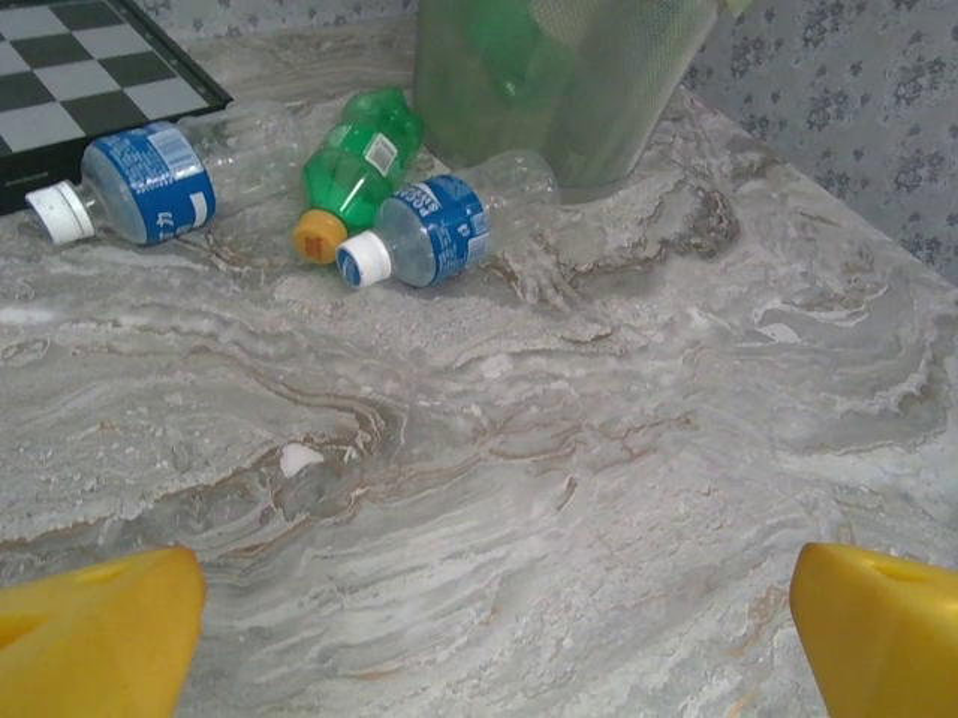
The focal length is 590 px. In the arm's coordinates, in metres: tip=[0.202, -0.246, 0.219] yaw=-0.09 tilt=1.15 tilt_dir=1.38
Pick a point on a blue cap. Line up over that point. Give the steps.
Blue cap: at (361, 261)
Spot straight below the gripper: below the image
Offset right in the image: about -0.046 m
Offset up in the image: about 0.232 m
Image right, in the arm's axes = (cos(yaw), sin(yaw)) = (cos(-0.09), sin(-0.09)) = (0.996, -0.090)
Image up, in the arm's axes = (-sin(yaw), cos(yaw)) = (0.090, 0.996)
Move = offset right * image right + offset up * image up = -0.046 * (0.996, -0.090) + 0.232 * (0.090, 0.996) = (-0.025, 0.235) m
Goal = tip + move = (0.202, -0.246) + (-0.025, 0.235) = (0.177, -0.011) m
Length of the move = sqrt((-0.025)^2 + 0.235^2) = 0.236 m
Lined up already (within 0.02 m)? 0.236 >= 0.02, so no
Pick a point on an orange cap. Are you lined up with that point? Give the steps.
Orange cap: at (318, 235)
Spot straight below the gripper: below the image
Offset right in the image: about -0.075 m
Offset up in the image: about 0.249 m
Image right, in the arm's axes = (cos(yaw), sin(yaw)) = (cos(-0.09), sin(-0.09)) = (0.996, -0.090)
Image up, in the arm's axes = (-sin(yaw), cos(yaw)) = (0.090, 0.996)
Move = offset right * image right + offset up * image up = -0.075 * (0.996, -0.090) + 0.249 * (0.090, 0.996) = (-0.052, 0.255) m
Goal = tip + move = (0.202, -0.246) + (-0.052, 0.255) = (0.150, 0.009) m
Length of the move = sqrt((-0.052)^2 + 0.255^2) = 0.260 m
Lined up (within 0.02 m)? 0.260 >= 0.02, so no
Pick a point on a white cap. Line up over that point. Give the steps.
White cap: at (62, 214)
Spot straight below the gripper: below the image
Offset right in the image: about -0.210 m
Offset up in the image: about 0.232 m
Image right, in the arm's axes = (cos(yaw), sin(yaw)) = (cos(-0.09), sin(-0.09)) = (0.996, -0.090)
Image up, in the arm's axes = (-sin(yaw), cos(yaw)) = (0.090, 0.996)
Move = offset right * image right + offset up * image up = -0.210 * (0.996, -0.090) + 0.232 * (0.090, 0.996) = (-0.188, 0.250) m
Goal = tip + move = (0.202, -0.246) + (-0.188, 0.250) = (0.014, 0.004) m
Length of the move = sqrt((-0.188)^2 + 0.250^2) = 0.313 m
Lined up already (within 0.02 m)? 0.313 >= 0.02, so no
